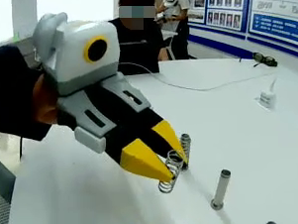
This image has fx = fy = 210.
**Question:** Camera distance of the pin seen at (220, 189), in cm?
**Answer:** 21.5 cm

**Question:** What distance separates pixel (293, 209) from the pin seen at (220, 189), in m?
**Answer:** 0.118 m

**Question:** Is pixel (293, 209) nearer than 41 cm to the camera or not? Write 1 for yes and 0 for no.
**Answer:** 1

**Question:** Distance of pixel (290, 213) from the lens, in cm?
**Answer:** 20.2 cm

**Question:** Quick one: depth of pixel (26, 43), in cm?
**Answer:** 365.7 cm

